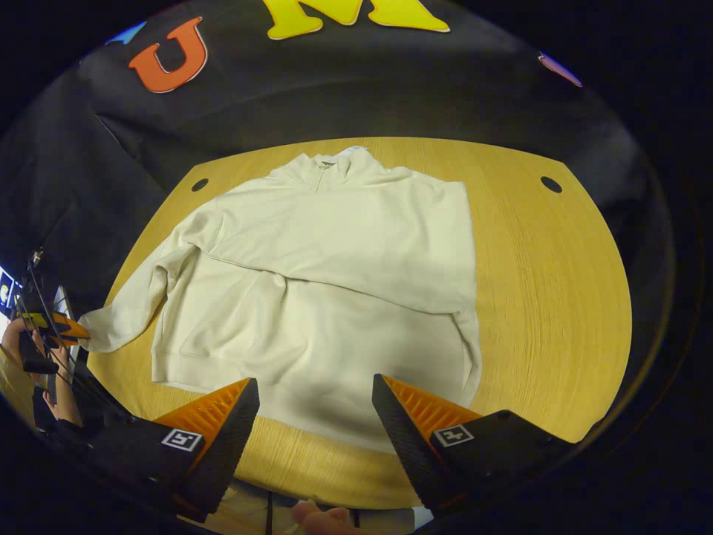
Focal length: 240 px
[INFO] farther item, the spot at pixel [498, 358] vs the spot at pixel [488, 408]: spot at pixel [498, 358]
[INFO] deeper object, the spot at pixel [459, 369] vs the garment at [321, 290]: garment at [321, 290]
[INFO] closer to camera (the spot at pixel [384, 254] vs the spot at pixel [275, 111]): spot at pixel [384, 254]
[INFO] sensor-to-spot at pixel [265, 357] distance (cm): 23.3
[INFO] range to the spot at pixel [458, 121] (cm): 41.5
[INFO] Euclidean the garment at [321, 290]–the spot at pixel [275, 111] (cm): 53.5
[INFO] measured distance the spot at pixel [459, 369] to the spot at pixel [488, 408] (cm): 7.0
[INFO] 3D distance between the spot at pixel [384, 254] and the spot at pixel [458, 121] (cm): 43.8
